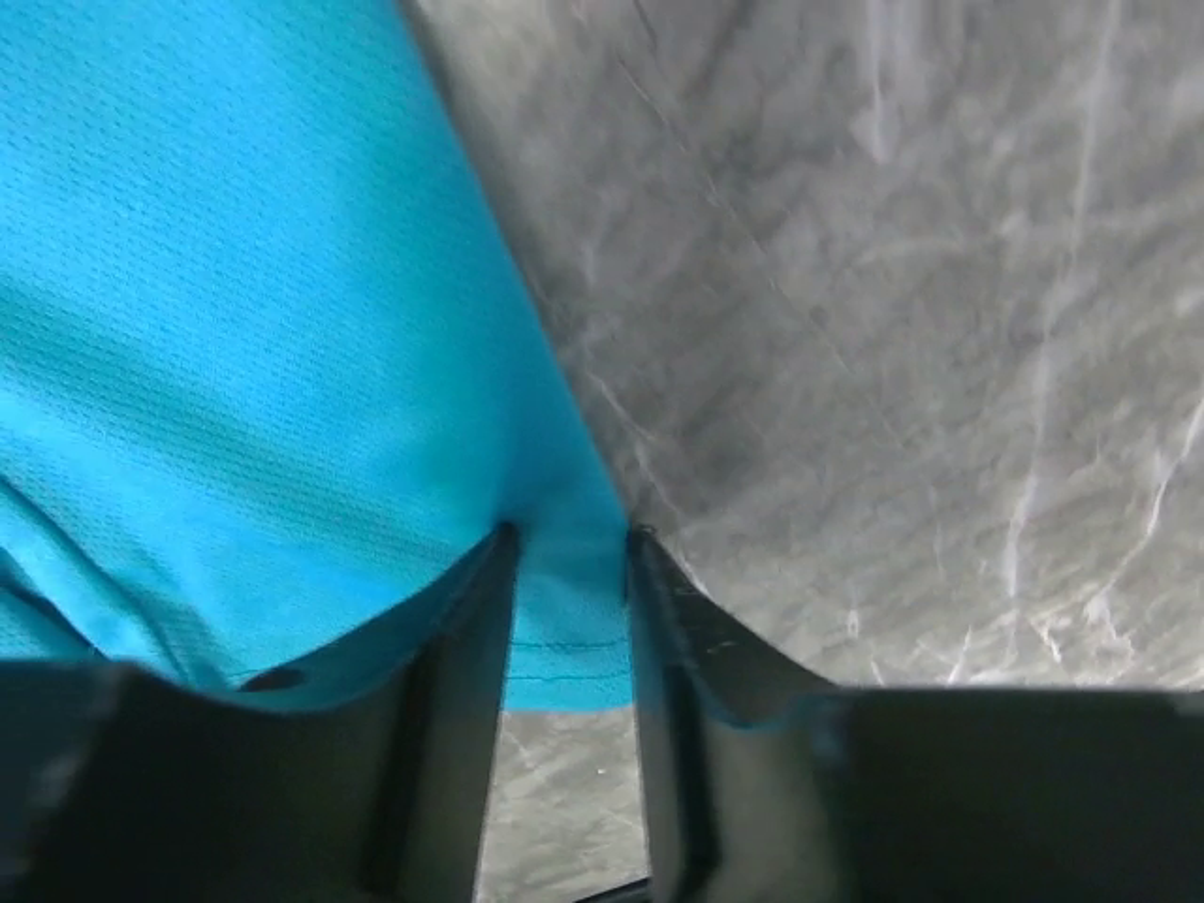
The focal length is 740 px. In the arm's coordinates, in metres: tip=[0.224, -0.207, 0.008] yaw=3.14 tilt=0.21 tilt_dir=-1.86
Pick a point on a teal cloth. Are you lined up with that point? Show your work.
Teal cloth: pixel (283, 384)
Where the gripper would land: (570, 541)
Error right in the image ≈ -0.047 m
Error up in the image ≈ 0.040 m
Image right, in the arm's axes = (cos(yaw), sin(yaw)) = (cos(3.14), sin(3.14)) = (-1.000, 0.002)
Image up, in the arm's axes = (-sin(yaw), cos(yaw)) = (-0.002, -1.000)
Move = error right × image right + error up × image up = -0.047 × (-1.000, 0.002) + 0.040 × (-0.002, -1.000) = (0.047, -0.040) m
Target = tip + move = (0.224, -0.207) + (0.047, -0.040) = (0.271, -0.247) m
Distance to move = √(0.047² + (-0.040)²) = 0.062 m
Lined up (within 0.02 m)? 0.062 ≥ 0.02, so no
